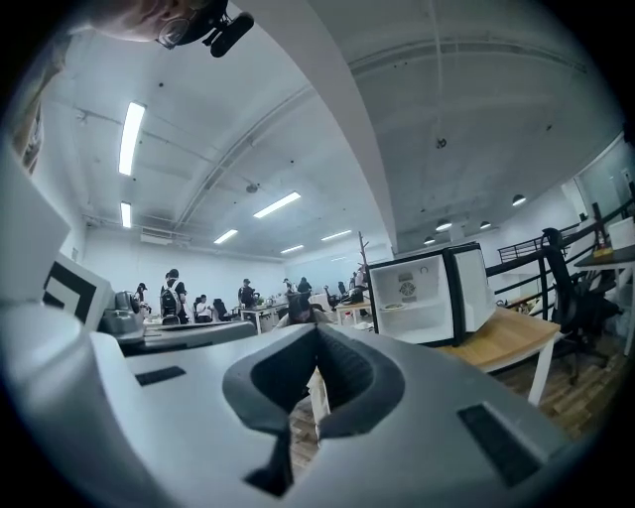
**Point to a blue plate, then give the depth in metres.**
Not in frame.

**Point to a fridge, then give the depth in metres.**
<427, 294>, 0.73 m

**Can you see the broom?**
No.

